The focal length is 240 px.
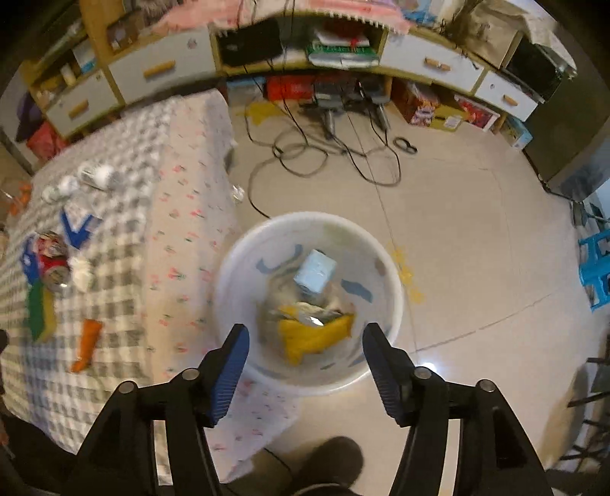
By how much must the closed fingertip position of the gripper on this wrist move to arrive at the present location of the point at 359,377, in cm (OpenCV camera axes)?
(4.7, 6.2, 6.3)

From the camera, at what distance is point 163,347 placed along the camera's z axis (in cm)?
19.3

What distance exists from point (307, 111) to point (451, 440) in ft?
3.840

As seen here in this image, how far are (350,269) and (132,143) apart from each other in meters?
0.406

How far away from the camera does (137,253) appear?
21.6cm

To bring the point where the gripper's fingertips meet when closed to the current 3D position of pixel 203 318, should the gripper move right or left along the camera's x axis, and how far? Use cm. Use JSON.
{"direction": "left", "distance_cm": 9.9}

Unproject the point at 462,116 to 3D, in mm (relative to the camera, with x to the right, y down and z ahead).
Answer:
(674, -656, 685)

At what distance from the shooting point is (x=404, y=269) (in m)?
0.566

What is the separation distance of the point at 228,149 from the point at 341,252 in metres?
0.420

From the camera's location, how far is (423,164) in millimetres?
687

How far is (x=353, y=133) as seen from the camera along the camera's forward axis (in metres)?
0.707

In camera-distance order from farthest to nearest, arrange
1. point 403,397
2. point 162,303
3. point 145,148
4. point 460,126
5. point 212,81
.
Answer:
point 460,126 > point 212,81 > point 145,148 > point 162,303 > point 403,397

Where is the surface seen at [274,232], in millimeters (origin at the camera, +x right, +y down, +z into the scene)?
(-35, -40, 257)

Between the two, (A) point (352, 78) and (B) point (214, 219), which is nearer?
(B) point (214, 219)

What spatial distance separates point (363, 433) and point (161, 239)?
0.554 m

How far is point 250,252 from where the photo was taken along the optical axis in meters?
0.255

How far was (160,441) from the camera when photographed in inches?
5.98

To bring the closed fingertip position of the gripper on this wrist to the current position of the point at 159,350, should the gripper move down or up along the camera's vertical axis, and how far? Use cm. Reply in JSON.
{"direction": "down", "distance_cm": 4.6}

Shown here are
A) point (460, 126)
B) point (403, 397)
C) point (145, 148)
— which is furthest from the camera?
point (460, 126)

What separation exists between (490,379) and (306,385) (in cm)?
65.9

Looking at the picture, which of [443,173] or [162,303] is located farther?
[443,173]

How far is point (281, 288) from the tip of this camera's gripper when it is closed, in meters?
0.263

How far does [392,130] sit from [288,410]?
0.911 m

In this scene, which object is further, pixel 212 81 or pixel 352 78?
pixel 352 78

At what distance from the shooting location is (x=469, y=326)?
0.526 m

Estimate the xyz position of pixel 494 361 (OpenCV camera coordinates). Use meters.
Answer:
(0.566, 0.279, 0.495)

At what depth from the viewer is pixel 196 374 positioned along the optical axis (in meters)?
0.073
